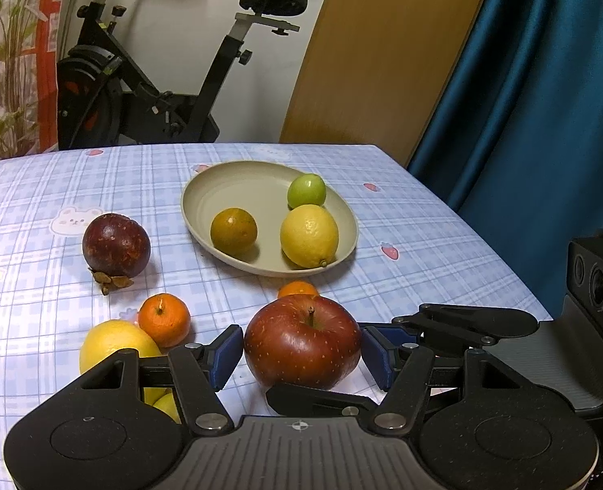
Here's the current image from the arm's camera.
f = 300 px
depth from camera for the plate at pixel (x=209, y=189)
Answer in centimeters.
About 33.9 cm
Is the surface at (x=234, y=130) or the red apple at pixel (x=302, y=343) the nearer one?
The red apple at pixel (x=302, y=343)
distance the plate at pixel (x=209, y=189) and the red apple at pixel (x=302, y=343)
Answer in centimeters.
About 25.8 cm
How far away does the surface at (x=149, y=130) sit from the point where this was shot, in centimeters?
About 96.9 cm
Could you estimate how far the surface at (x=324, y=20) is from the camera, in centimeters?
About 49.4 cm
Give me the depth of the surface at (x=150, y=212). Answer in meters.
About 0.303 m
